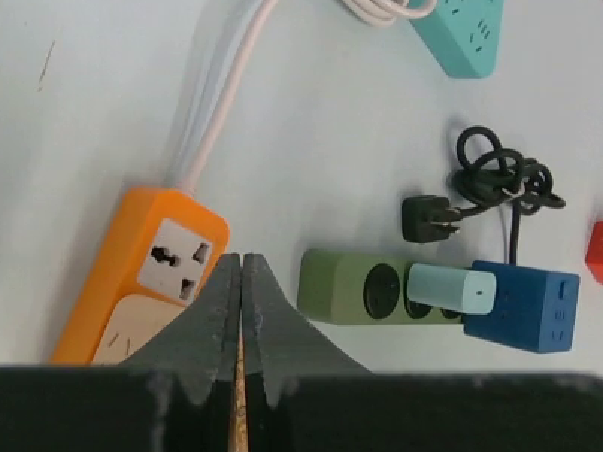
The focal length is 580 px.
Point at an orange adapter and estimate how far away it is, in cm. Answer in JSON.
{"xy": [163, 245], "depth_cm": 27.1}
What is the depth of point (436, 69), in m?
0.473
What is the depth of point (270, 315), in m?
0.100
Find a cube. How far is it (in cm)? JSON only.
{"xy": [532, 319], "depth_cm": 41.3}
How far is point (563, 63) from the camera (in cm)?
63.6
